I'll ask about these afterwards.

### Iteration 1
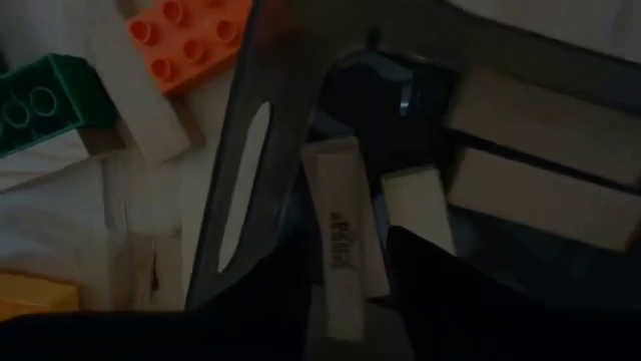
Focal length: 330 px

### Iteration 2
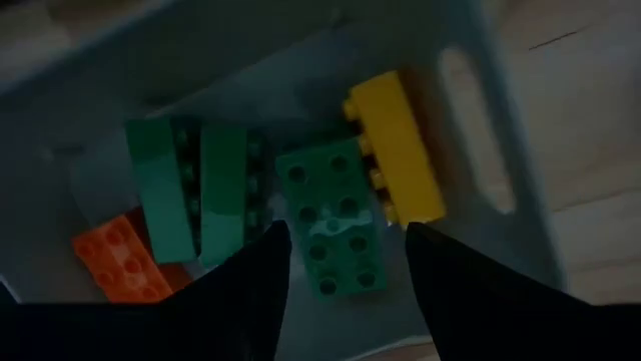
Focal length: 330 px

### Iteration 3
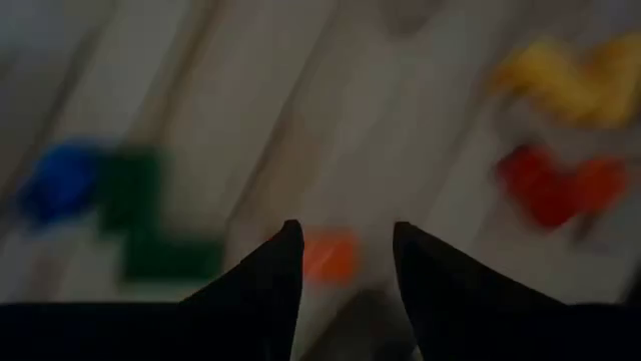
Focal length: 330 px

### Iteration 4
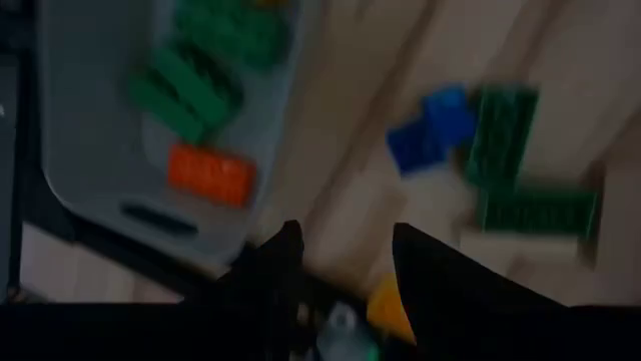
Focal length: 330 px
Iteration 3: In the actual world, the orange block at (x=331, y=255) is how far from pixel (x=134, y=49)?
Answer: ~20.3 cm
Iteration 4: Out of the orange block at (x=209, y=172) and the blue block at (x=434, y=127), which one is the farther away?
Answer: the orange block
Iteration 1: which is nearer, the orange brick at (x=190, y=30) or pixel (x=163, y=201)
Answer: the orange brick at (x=190, y=30)
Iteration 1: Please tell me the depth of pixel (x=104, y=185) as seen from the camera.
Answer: ~17.6 cm
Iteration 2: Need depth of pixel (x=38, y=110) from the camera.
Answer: ~10.5 cm
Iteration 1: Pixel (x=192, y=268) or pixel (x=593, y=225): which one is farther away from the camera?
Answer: pixel (x=192, y=268)
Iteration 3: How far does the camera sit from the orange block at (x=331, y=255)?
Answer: ~23.5 cm
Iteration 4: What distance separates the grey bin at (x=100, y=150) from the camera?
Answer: ~23.5 cm
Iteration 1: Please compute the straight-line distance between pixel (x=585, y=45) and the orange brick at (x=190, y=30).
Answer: ~16.3 cm
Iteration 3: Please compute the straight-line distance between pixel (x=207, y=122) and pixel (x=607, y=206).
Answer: ~31.3 cm
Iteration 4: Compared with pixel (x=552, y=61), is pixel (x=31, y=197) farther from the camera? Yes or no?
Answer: yes
